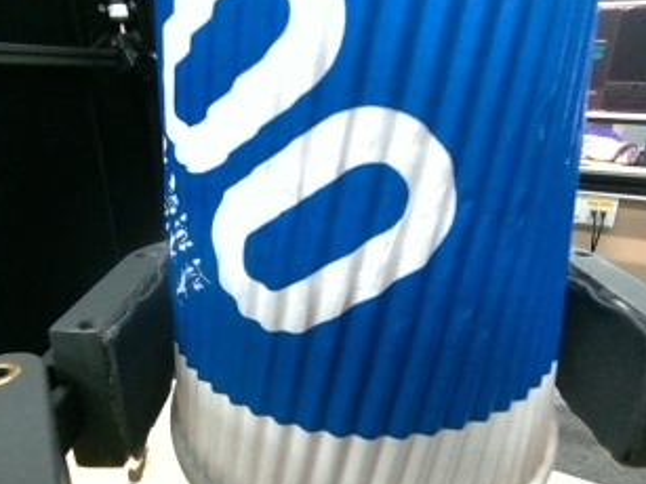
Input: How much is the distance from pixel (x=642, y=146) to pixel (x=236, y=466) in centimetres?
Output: 177
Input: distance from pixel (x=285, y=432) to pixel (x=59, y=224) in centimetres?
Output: 122
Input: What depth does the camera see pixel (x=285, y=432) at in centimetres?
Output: 6
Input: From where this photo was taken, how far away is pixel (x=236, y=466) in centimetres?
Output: 7
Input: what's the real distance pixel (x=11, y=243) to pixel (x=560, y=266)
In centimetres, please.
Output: 118
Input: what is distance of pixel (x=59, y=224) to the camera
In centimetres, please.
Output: 110
